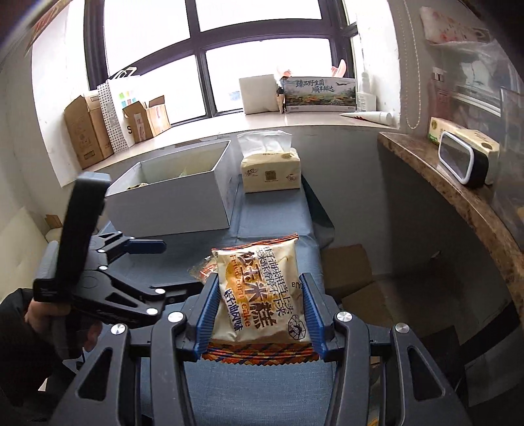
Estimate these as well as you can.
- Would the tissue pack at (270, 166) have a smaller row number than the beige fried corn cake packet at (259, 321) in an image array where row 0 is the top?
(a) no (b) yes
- (b) yes
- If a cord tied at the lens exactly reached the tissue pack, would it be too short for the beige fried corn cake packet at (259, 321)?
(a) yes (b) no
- (b) no
